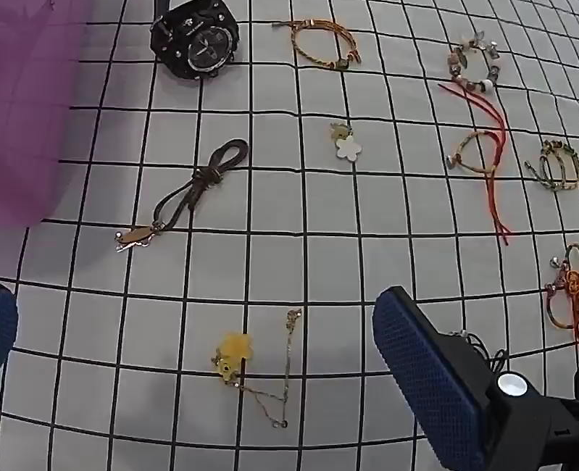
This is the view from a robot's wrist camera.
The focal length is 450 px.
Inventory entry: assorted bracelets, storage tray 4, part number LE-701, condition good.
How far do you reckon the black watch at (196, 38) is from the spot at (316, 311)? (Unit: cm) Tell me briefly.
Just about 20.7 cm.
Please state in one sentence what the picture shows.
The picture shows a watch and several pieces of jewellery spread out on a white cloth with a black grid pattern, with parts of a gripper visible at the edges.
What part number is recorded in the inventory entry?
LE-701
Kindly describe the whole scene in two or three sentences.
A white surface with a black grid pattern holds a black watch, several bracelets and cords, and a fine chain with a yellow flower-shaped ornament. A translucent purple object stands at the upper left. Blue-padded gripper fingers enter the view from the lower right and the left edge.
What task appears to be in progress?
A gripper appears to be positioned to pick up small accessories from the surface.
